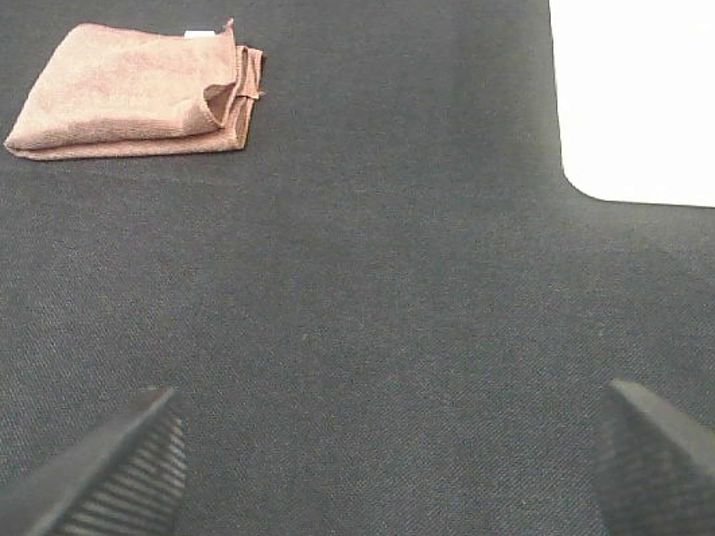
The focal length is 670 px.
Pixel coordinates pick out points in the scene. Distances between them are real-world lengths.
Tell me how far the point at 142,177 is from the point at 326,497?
10.80 inches

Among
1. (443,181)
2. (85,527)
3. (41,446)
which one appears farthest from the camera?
(443,181)

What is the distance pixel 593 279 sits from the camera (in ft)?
1.368

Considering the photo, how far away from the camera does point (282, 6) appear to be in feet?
2.050

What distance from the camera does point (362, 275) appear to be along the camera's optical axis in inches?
16.91

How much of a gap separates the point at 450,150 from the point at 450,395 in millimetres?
201

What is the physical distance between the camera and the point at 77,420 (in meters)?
0.379

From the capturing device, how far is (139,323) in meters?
0.416

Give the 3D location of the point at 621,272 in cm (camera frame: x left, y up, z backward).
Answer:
(-16.6, -0.3, -41.9)

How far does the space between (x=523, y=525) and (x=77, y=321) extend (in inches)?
11.11

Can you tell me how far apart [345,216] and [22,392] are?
22.0 cm

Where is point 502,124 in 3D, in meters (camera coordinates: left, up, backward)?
(-0.111, 0.110, -0.511)

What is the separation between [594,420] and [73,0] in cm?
58.7

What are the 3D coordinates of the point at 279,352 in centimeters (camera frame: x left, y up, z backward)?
(4.6, -4.9, -39.8)

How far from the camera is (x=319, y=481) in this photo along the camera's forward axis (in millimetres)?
349

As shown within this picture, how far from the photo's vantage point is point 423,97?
536mm

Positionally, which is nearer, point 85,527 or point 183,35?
point 85,527

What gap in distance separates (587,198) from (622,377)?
0.139m

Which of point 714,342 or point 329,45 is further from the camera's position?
point 329,45

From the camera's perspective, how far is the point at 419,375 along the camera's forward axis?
1.257 feet

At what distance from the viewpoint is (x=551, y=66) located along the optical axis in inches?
21.69

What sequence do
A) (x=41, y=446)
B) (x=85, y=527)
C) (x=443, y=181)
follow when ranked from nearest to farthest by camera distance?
(x=85, y=527), (x=41, y=446), (x=443, y=181)
